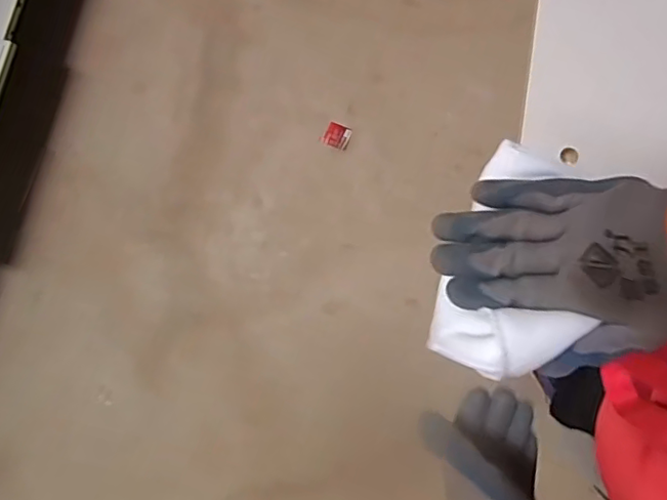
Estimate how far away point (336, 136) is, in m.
1.23
